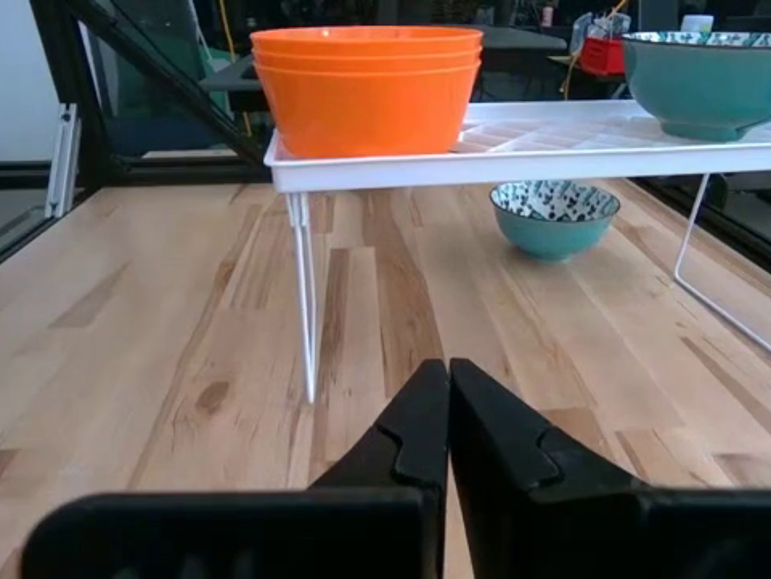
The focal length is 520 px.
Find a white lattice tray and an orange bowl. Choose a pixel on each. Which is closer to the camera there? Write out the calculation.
White lattice tray: pixel (518, 131), depth ≈ 34.7 cm
Orange bowl: pixel (383, 113), depth ≈ 26.5 cm
Compare the depths: 26.5 < 34.7
Closer: orange bowl
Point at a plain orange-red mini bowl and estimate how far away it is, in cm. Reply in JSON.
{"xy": [412, 63], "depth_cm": 25.4}
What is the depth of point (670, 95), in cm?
29.7
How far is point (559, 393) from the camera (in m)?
0.336
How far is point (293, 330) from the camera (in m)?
0.401
